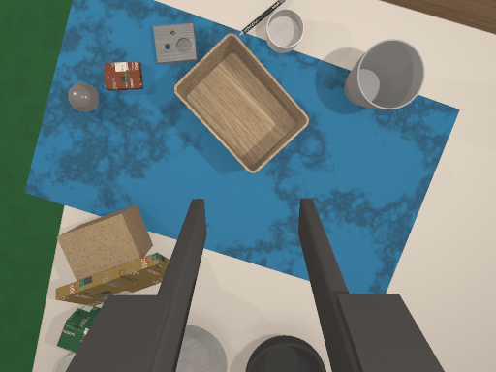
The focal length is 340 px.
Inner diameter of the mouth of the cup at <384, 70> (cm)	8
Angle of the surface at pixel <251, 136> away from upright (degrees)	90
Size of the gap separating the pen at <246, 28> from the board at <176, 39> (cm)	7
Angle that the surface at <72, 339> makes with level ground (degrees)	0
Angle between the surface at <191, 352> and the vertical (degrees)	90
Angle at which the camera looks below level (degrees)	82
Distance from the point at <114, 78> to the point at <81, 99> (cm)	6
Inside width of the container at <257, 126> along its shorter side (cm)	10
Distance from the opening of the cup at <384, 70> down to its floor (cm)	10
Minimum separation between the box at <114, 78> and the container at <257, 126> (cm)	7
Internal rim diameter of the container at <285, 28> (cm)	5
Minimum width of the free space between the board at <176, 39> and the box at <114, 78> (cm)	3
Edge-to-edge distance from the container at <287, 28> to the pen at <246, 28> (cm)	1
